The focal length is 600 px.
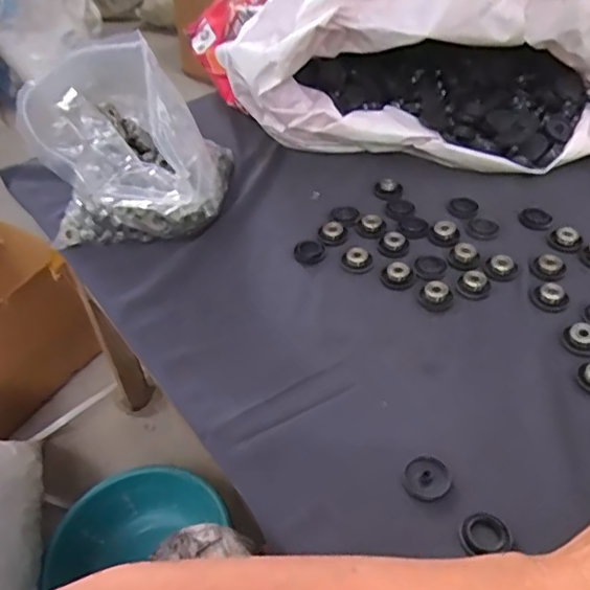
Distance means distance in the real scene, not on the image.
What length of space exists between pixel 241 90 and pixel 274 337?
1.073ft

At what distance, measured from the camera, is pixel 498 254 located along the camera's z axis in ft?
1.977

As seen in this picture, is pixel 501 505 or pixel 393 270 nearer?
pixel 501 505

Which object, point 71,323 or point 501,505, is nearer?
point 501,505

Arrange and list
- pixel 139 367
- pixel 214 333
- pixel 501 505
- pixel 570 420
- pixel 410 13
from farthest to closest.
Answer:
pixel 139 367
pixel 410 13
pixel 214 333
pixel 570 420
pixel 501 505

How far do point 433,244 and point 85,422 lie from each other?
0.724 metres

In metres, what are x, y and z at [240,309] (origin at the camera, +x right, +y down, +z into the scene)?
(-0.052, 0.013, 0.568)

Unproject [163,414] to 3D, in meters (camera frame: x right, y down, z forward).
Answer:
(-0.233, 0.213, 1.065)

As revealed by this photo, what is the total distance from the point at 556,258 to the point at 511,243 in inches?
1.83

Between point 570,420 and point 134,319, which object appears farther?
point 134,319

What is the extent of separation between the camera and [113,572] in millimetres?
309

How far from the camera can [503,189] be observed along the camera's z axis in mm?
685

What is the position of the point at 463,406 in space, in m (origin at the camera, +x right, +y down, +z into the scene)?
(0.137, 0.090, 0.487)

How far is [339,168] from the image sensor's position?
0.742 m

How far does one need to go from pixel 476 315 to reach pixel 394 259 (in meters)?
0.103

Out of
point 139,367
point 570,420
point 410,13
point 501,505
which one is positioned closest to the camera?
point 501,505

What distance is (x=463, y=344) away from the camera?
53.0cm

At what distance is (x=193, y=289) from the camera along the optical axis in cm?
58.7

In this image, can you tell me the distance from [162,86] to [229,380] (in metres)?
0.285

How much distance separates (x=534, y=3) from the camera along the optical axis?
64.9cm

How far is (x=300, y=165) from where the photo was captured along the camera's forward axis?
29.61 inches

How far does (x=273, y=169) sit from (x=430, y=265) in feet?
0.841

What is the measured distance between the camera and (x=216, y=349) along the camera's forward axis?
1.756 ft
